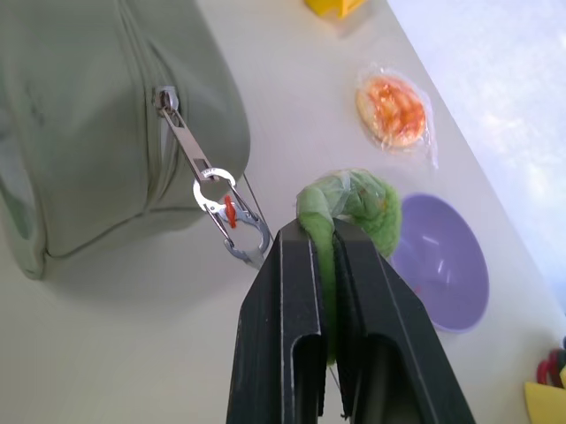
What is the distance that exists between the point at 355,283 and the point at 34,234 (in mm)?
186

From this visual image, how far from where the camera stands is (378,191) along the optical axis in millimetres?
106

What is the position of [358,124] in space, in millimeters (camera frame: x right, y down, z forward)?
(101, -109, 438)

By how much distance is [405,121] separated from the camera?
44.5 cm

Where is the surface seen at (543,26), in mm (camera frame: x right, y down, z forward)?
(431, -303, 562)

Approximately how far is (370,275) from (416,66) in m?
0.60

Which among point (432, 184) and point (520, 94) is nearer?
point (432, 184)

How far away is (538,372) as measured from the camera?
1.425ft

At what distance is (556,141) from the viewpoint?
2.043 feet

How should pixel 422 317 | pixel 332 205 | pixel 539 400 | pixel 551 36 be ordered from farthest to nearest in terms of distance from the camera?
1. pixel 551 36
2. pixel 539 400
3. pixel 332 205
4. pixel 422 317

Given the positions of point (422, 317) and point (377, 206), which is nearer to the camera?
point (422, 317)

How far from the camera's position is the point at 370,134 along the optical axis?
0.44m

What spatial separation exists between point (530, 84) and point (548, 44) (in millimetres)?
70

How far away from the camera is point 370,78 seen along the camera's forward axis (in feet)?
1.61

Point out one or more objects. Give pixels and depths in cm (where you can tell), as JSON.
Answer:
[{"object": "small metal clasp", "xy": [225, 208]}, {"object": "green plush keychain", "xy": [349, 213], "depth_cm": 10.4}]

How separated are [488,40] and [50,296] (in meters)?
0.74

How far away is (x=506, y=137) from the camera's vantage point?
672mm

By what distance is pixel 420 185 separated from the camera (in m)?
0.45
